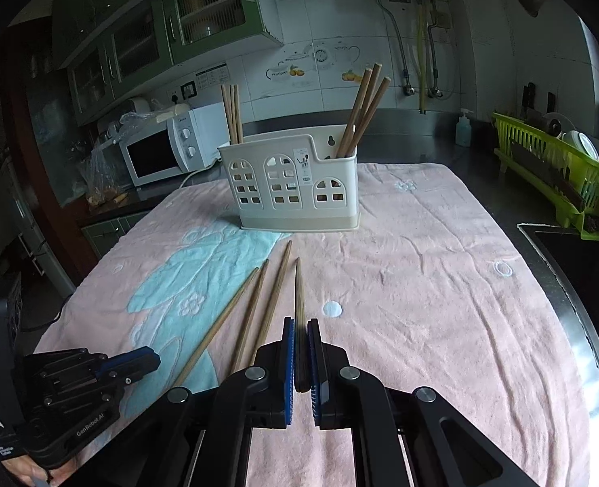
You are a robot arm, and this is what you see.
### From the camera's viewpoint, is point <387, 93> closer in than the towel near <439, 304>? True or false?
False

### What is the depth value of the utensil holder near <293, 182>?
Around 333 mm

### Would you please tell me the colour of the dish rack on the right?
The dish rack is yellow-green.

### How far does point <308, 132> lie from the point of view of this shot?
Around 344 mm

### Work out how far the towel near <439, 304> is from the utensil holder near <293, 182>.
Around 236 mm

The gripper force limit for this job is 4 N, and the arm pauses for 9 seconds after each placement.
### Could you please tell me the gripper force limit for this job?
4 N

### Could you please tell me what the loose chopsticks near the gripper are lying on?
The pink cloth

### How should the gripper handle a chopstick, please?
Grip it gently and keep it steady

